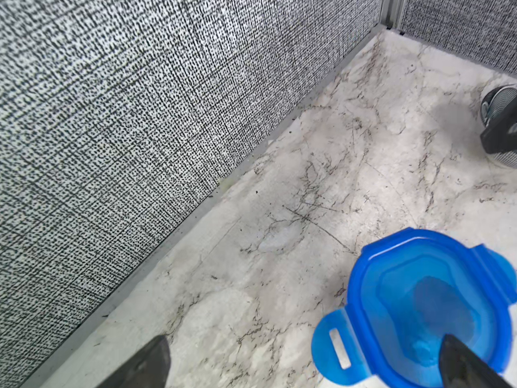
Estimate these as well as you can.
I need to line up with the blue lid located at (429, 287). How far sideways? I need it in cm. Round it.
right by 7 cm
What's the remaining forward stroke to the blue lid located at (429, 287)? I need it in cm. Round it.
approximately 5 cm
